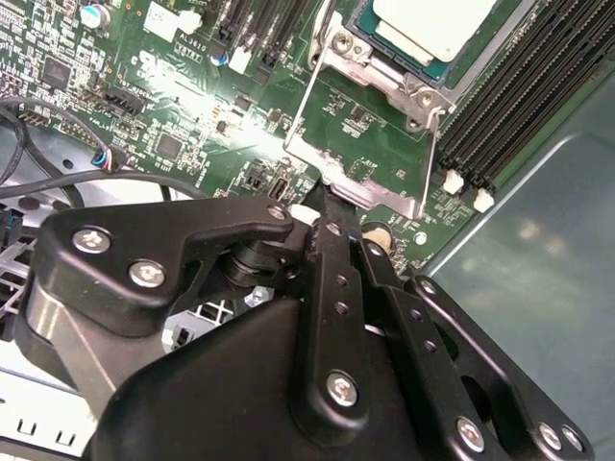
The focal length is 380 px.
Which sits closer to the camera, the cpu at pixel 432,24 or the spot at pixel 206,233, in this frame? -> It looks like the spot at pixel 206,233 is nearer.
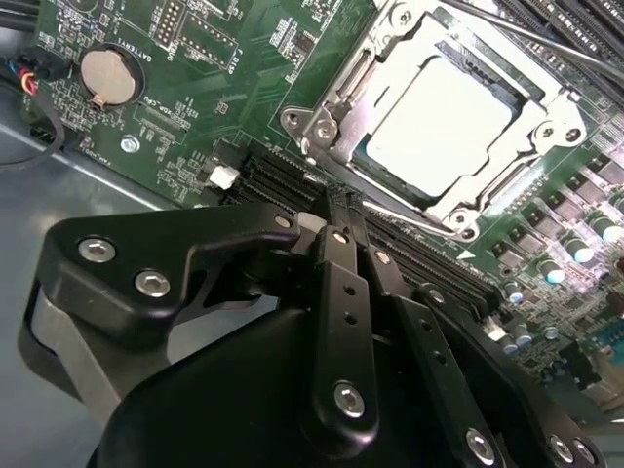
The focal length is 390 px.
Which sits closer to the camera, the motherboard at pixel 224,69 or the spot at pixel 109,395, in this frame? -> It looks like the spot at pixel 109,395 is nearer.
